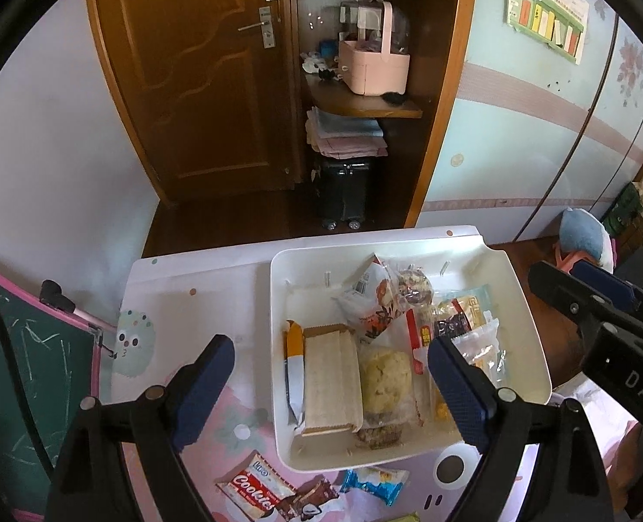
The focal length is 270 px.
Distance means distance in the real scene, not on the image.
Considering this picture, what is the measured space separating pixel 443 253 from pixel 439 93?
482 mm

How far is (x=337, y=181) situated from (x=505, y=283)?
2.827 feet

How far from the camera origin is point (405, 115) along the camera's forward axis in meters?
0.656

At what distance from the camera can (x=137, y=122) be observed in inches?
38.22

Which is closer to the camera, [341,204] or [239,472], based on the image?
[239,472]

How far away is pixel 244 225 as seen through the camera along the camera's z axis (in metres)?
1.340

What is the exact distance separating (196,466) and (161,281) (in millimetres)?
298

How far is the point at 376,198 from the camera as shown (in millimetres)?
1181

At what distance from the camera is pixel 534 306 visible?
1057 millimetres

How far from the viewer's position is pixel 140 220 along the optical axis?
1181 mm

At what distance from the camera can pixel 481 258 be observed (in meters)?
0.350

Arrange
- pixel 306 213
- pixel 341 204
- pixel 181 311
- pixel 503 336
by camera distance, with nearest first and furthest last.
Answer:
pixel 503 336
pixel 181 311
pixel 341 204
pixel 306 213

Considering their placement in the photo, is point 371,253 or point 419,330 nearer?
point 419,330

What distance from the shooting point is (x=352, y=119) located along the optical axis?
3.285ft

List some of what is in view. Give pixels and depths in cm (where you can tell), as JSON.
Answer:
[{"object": "white bin", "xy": [524, 320], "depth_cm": 26.1}, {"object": "blue-white candy pack", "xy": [375, 484], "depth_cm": 21.3}, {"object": "brown wrapper", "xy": [308, 504]}, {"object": "counter", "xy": [191, 316], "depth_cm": 36.2}, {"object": "white-orange bag", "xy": [373, 307], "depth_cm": 30.6}]

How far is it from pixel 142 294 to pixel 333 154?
0.796 metres

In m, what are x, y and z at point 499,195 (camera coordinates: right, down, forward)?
(0.745, -0.279, 0.917)

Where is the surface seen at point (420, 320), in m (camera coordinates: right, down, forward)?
(0.124, 0.074, 0.311)
